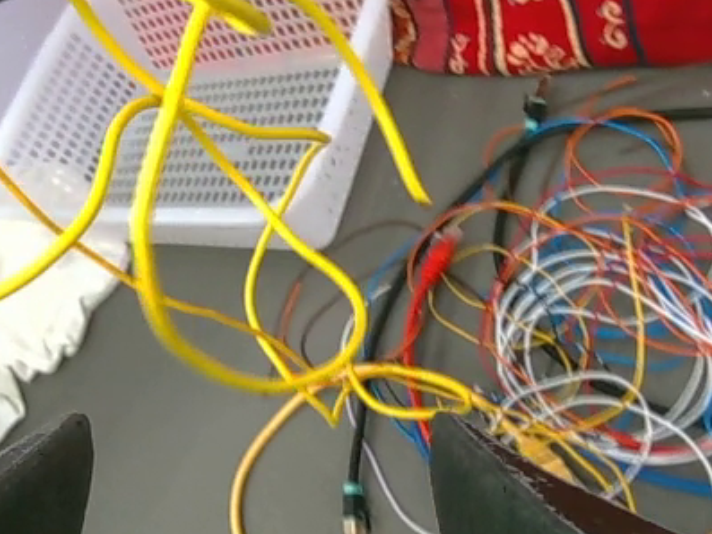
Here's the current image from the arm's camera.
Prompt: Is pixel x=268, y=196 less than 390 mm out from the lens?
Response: no

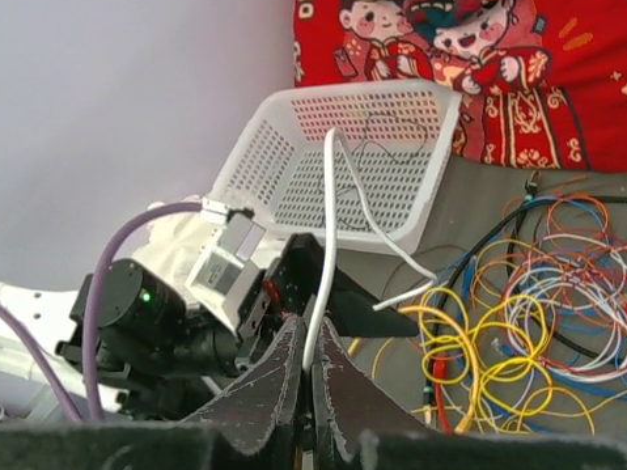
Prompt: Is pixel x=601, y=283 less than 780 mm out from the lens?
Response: yes

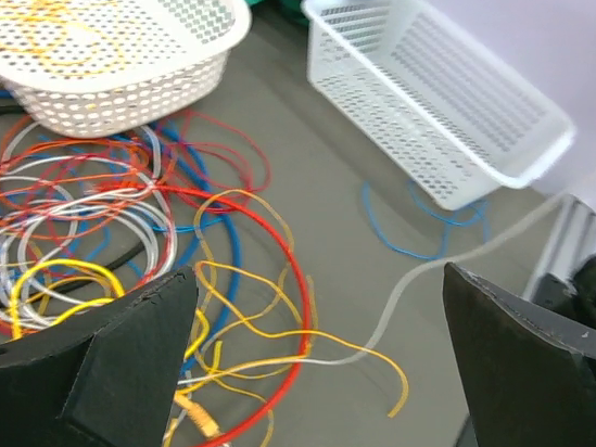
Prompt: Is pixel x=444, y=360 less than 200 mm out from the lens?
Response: no

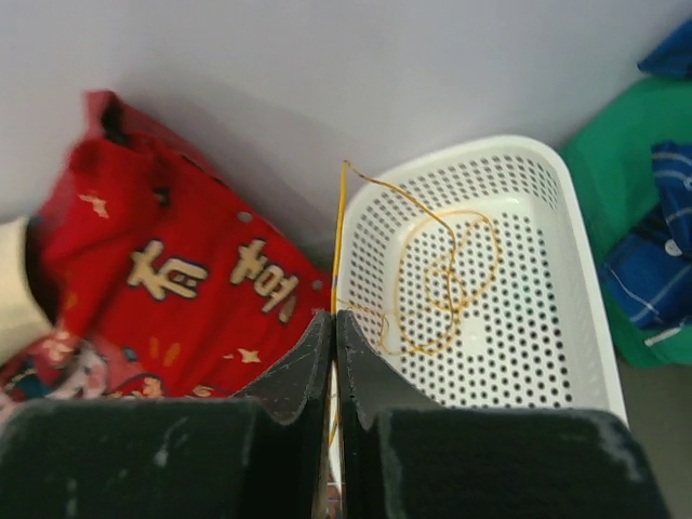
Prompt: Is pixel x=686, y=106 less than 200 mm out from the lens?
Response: no

